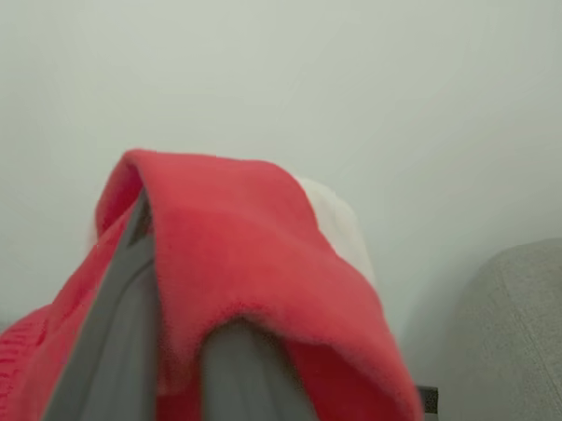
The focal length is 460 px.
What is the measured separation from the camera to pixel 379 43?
504 mm

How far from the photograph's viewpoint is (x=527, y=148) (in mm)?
540

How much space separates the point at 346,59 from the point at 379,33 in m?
0.040

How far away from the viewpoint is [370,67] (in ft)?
1.695

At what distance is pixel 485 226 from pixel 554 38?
0.673ft

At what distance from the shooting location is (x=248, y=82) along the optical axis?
0.536m

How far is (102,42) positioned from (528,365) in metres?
0.526

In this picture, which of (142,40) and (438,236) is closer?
(142,40)

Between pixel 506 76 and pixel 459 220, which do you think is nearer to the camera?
pixel 506 76

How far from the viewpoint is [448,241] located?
1.970 ft

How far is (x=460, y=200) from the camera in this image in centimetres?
57.5

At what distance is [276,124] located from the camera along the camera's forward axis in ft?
1.826

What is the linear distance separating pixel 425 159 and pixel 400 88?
8.5 centimetres

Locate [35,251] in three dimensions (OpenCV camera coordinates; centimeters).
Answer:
(-39.1, 7.3, 69.6)

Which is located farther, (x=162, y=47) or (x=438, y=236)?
(x=438, y=236)

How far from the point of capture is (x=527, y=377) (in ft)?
1.366

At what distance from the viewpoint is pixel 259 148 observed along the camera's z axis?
573 mm

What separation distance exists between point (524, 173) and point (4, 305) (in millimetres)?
791

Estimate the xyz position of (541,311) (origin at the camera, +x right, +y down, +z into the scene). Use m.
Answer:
(0.208, 0.081, 0.454)

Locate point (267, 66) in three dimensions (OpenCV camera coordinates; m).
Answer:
(-0.013, -0.162, 0.526)

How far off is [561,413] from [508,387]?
58 millimetres
